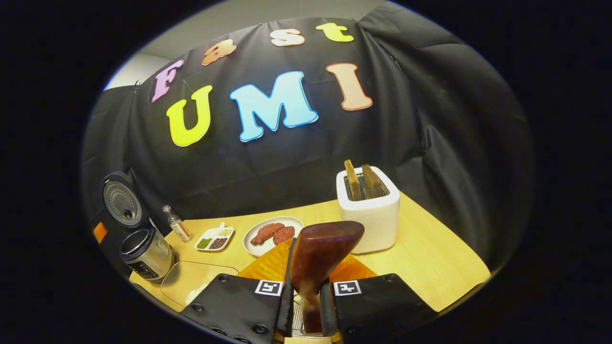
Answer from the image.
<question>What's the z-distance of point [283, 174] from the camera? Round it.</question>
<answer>Looks like 26 inches.</answer>
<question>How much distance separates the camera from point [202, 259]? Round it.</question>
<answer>It's roughly 13 inches from the lens.</answer>
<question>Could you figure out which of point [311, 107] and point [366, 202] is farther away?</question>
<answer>Probably point [311, 107].</answer>
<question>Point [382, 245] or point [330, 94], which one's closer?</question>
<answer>Point [382, 245] is closest.</answer>
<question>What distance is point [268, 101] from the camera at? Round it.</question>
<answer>I'd estimate 23 inches.</answer>
